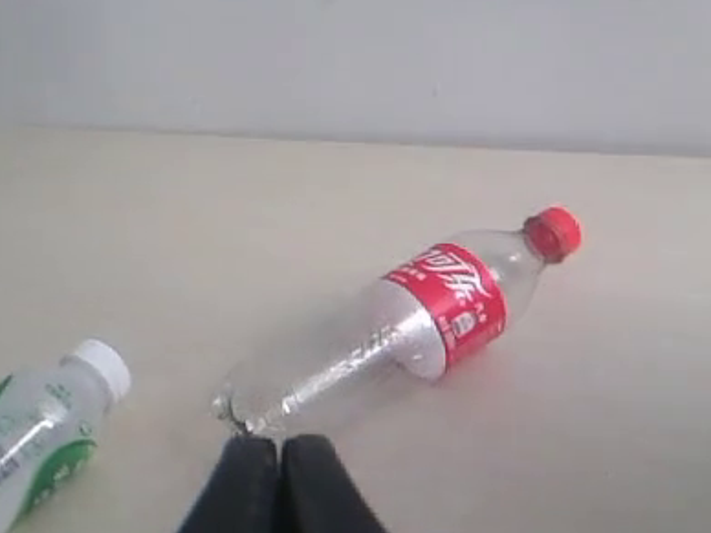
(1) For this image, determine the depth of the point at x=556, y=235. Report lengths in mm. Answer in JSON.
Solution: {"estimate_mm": 543}
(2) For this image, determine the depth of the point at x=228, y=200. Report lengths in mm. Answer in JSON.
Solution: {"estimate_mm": 745}
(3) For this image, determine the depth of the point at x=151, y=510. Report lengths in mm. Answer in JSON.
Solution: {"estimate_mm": 467}
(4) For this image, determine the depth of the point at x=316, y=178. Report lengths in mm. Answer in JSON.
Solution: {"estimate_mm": 750}
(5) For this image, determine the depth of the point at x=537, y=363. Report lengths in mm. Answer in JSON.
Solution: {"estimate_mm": 509}
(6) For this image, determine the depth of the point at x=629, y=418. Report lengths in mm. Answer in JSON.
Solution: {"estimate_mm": 464}
